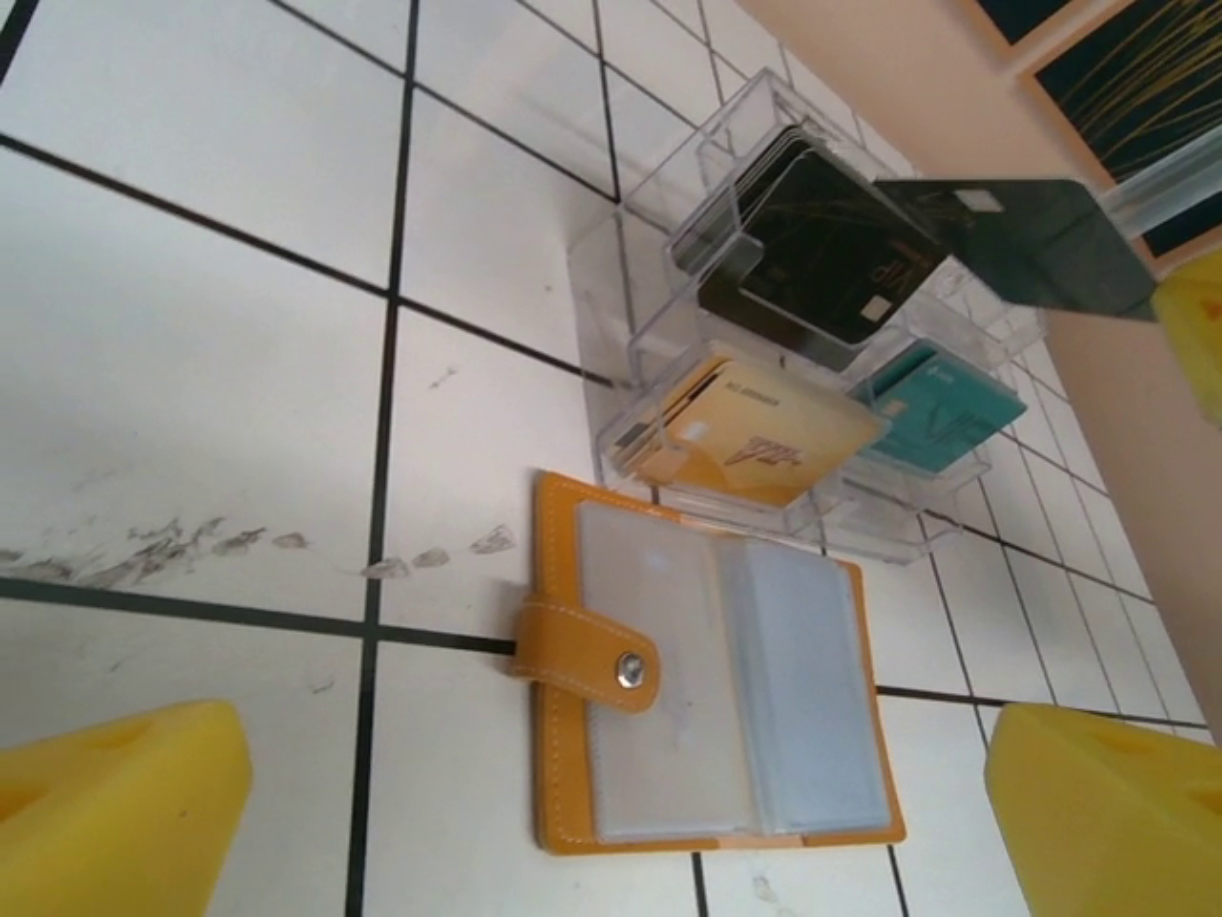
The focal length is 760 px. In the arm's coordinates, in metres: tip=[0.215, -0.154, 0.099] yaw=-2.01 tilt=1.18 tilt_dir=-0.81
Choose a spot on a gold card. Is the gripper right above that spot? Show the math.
Gold card: pixel (736, 436)
Where the gripper would land: (318, 818)
Gap right in the image ≈ 0.103 m
Gap up in the image ≈ 0.124 m
Image right, in the arm's axes = (cos(yaw), sin(yaw)) = (cos(-2.01), sin(-2.01)) = (-0.425, -0.905)
Image up, in the arm's axes = (-sin(yaw), cos(yaw)) = (0.905, -0.425)
Move = gap right * image right + gap up * image up = 0.103 * (-0.425, -0.905) + 0.124 * (0.905, -0.425) = (0.068, -0.146) m
Target = tip + move = (0.215, -0.154) + (0.068, -0.146) = (0.283, -0.300) m
Distance to move = sqrt(0.068^2 + (-0.146)^2) = 0.161 m
Lined up (within 0.02 m)? 0.161 >= 0.02, so no
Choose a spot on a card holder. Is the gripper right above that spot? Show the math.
Card holder: pixel (697, 698)
Where the gripper would land: (318, 818)
Gap right in the image ≈ 0.101 m
Gap up in the image ≈ 0.041 m
Image right, in the arm's axes = (cos(yaw), sin(yaw)) = (cos(-2.01), sin(-2.01)) = (-0.425, -0.905)
Image up, in the arm's axes = (-sin(yaw), cos(yaw)) = (0.905, -0.425)
Move = gap right * image right + gap up * image up = 0.101 * (-0.425, -0.905) + 0.041 * (0.905, -0.425) = (-0.006, -0.109) m
Target = tip + move = (0.215, -0.154) + (-0.006, -0.109) = (0.209, -0.263) m
Distance to move = sqrt((-0.006)^2 + (-0.109)^2) = 0.109 m
Lined up (within 0.02 m)? 0.109 >= 0.02, so no
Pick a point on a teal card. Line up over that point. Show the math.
Teal card: pixel (936, 405)
Where the gripper would land: (318, 818)
Gap right in the image ≈ 0.195 m
Gap up in the image ≈ 0.165 m
Image right, in the arm's axes = (cos(yaw), sin(yaw)) = (cos(-2.01), sin(-2.01)) = (-0.425, -0.905)
Image up, in the arm's axes = (-sin(yaw), cos(yaw)) = (0.905, -0.425)
Move = gap right * image right + gap up * image up = 0.195 * (-0.425, -0.905) + 0.165 * (0.905, -0.425) = (0.066, -0.247) m
Target = tip + move = (0.215, -0.154) + (0.066, -0.247) = (0.281, -0.401) m
Distance to move = sqrt(0.066^2 + (-0.247)^2) = 0.256 m
Lined up before the move (within 0.02 m)? 0.256 >= 0.02, so no
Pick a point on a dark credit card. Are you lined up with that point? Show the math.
Dark credit card: pixel (1012, 239)
Where the gripper would land: (318, 818)
Gap right in the image ≈ 0.138 m
Gap up in the image ≈ 0.168 m
Image right, in the arm's axes = (cos(yaw), sin(yaw)) = (cos(-2.01), sin(-2.01)) = (-0.425, -0.905)
Image up, in the arm's axes = (-sin(yaw), cos(yaw)) = (0.905, -0.425)
Move = gap right * image right + gap up * image up = 0.138 * (-0.425, -0.905) + 0.168 * (0.905, -0.425) = (0.093, -0.196) m
Target = tip + move = (0.215, -0.154) + (0.093, -0.196) = (0.308, -0.350) m
Distance to move = sqrt(0.093^2 + (-0.196)^2) = 0.217 m
Lined up (within 0.02 m)? 0.217 >= 0.02, so no
